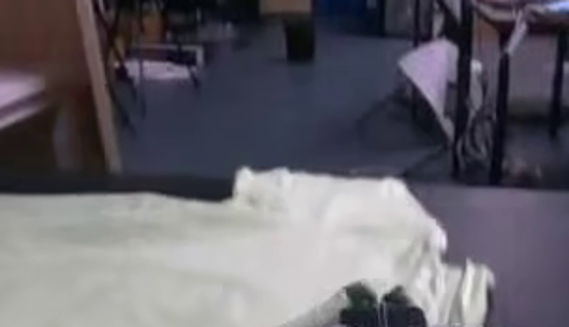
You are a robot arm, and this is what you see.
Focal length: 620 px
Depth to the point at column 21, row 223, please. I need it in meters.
0.57 metres
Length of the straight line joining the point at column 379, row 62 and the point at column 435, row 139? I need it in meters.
2.03 metres
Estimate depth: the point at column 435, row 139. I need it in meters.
3.24 metres
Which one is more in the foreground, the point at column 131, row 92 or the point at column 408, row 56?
the point at column 408, row 56
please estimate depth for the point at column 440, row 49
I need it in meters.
3.42 metres
